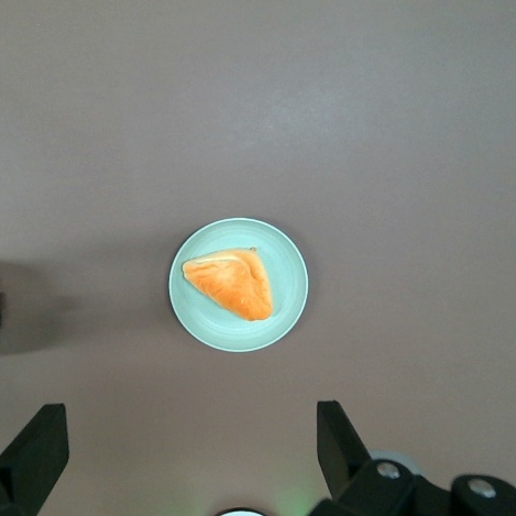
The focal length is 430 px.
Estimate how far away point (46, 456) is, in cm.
12.3
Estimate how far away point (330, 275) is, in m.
0.631
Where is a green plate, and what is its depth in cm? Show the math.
Pixel: (289, 264)
Edge pixels: (168, 284), (308, 284)
Size in the image = 308 − 168 = 140 px
Real size ≈ 20.4 cm
Distance = focal length × real size ÷ size in the image = 430 × 20.4 ÷ 140 = 62.7 cm
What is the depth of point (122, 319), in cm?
64.4
